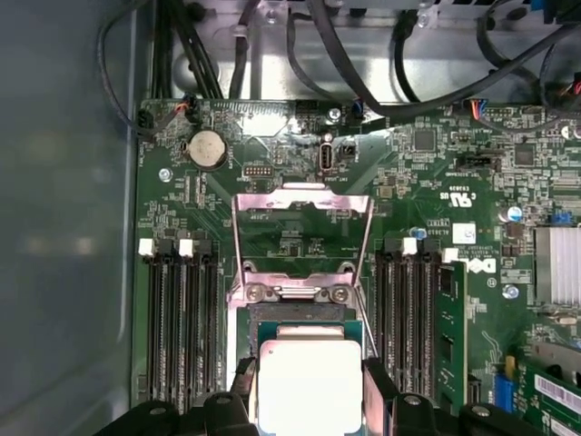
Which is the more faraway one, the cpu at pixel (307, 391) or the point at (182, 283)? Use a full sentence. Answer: Of the cpu at pixel (307, 391) and the point at (182, 283), the more remote from the camera is the point at (182, 283).
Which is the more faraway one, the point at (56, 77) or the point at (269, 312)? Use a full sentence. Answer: Of the point at (56, 77) and the point at (269, 312), the more remote from the camera is the point at (269, 312).
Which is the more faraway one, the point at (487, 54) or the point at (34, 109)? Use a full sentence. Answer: Of the point at (487, 54) and the point at (34, 109), the more remote from the camera is the point at (487, 54).
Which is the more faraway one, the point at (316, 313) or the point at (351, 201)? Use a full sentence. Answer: Of the point at (316, 313) and the point at (351, 201), the more remote from the camera is the point at (316, 313).
